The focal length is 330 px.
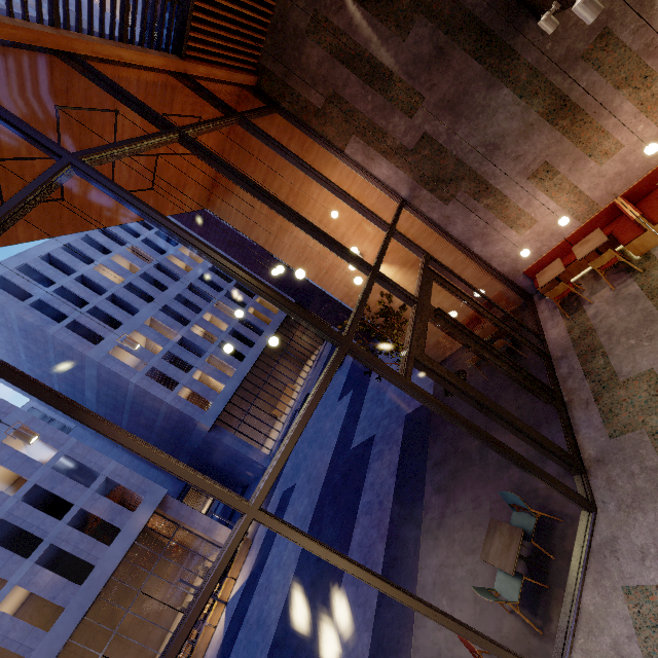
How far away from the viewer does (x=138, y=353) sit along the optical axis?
2730 cm

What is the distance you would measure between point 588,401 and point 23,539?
34.7 metres

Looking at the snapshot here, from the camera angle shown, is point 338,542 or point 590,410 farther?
point 338,542

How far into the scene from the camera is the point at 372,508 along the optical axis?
10922mm

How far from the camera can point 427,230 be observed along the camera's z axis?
9156mm

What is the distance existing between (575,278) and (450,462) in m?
5.62

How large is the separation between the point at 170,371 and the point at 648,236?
2943 cm

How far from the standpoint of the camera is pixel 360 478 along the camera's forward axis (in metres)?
12.9

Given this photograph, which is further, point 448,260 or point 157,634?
point 157,634

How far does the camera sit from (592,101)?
261 inches

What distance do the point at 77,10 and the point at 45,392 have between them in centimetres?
584

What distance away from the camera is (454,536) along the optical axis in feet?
22.7

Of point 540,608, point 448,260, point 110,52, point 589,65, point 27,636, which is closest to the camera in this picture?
point 540,608

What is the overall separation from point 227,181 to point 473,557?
36.9 feet

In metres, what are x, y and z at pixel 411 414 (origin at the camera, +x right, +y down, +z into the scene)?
(3.09, 3.20, 12.28)

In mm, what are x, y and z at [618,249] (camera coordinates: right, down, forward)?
(6701, -1845, 7617)

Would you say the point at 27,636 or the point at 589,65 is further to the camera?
the point at 27,636

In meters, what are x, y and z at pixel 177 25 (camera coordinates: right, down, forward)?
(-2.85, -5.70, 6.18)

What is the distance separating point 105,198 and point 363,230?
260 inches

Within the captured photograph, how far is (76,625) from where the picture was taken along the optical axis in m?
17.5

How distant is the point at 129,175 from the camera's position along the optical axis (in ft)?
25.7

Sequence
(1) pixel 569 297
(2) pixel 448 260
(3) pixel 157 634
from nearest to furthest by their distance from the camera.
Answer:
(1) pixel 569 297 → (2) pixel 448 260 → (3) pixel 157 634

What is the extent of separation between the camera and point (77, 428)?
43.3 metres
